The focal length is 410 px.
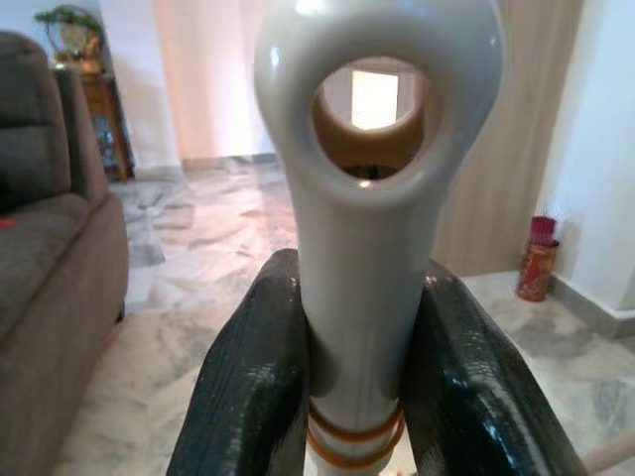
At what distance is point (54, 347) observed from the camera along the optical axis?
2.616ft

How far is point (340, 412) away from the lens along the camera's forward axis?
79mm

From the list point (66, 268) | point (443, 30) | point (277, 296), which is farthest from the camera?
point (66, 268)

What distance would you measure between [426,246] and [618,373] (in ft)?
4.419

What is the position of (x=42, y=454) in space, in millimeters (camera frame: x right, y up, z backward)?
(-539, -419, -773)

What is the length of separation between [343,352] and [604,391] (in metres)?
1.266

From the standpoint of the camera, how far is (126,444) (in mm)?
904

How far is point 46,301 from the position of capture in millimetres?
786

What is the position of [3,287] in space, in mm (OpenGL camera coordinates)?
(-580, -91, -728)

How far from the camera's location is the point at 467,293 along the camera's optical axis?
98 millimetres

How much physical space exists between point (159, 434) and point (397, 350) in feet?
3.411

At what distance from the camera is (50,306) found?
791 mm

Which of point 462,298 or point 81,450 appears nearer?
point 462,298

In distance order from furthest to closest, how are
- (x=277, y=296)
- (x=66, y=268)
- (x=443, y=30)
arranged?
(x=66, y=268) → (x=277, y=296) → (x=443, y=30)

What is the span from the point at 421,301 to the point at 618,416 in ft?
3.953

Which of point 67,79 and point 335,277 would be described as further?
point 67,79

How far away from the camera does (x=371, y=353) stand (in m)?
0.068

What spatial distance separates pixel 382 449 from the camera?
8.9 centimetres

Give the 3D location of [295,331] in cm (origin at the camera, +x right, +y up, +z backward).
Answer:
(-0.4, -1.5, -6.6)

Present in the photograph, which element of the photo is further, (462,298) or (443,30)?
(462,298)

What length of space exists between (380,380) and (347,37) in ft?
0.186

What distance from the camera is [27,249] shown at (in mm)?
778

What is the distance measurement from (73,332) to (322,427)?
0.942 meters
